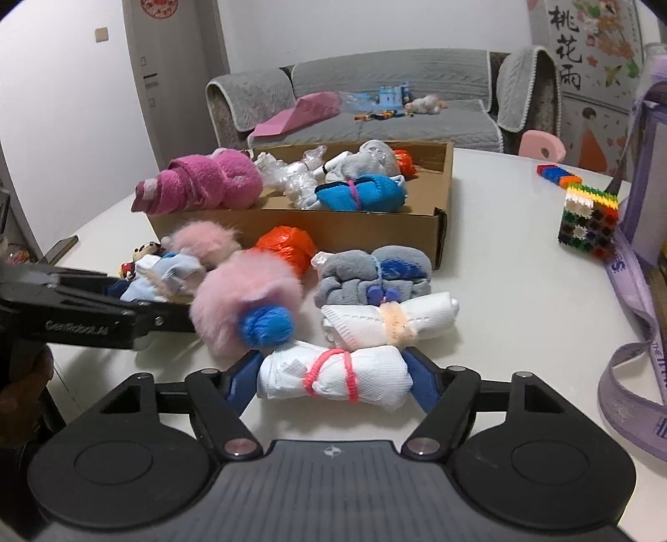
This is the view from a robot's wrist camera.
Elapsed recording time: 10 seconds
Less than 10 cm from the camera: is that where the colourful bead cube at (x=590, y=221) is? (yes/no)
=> no
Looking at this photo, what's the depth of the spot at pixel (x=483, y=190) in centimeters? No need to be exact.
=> 33 cm
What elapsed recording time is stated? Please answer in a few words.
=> 10 seconds
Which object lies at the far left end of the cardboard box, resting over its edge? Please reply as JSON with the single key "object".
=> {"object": "rolled pink towel"}
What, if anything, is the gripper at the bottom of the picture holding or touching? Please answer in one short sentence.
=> The gripper has a rolled white cloth tied with a pinkish-red band between its jaws.
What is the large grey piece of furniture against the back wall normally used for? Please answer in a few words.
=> Sitting or reclining
